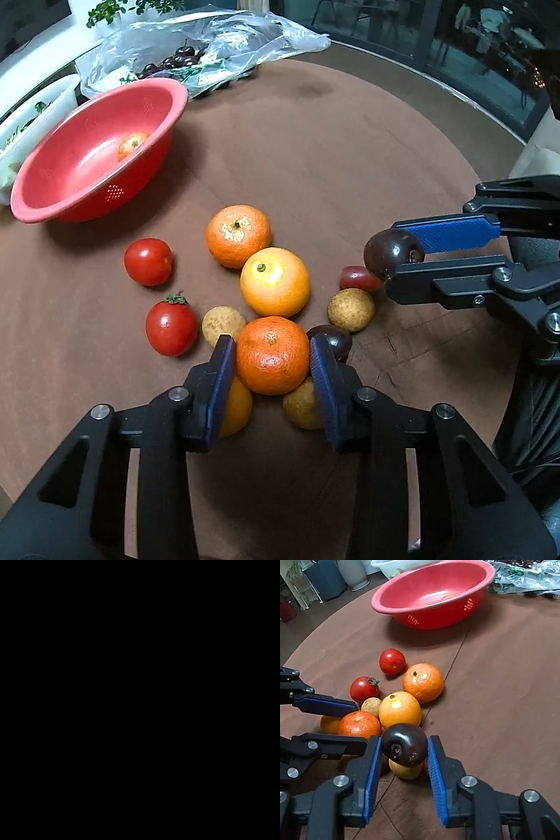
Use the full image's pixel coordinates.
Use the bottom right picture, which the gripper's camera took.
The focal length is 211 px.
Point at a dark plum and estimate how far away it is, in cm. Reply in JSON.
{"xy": [404, 748], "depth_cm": 11.0}
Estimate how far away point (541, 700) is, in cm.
15.9
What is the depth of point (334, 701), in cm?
18.0
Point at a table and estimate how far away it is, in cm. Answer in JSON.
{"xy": [556, 724], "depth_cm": 14.1}
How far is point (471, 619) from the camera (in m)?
0.26
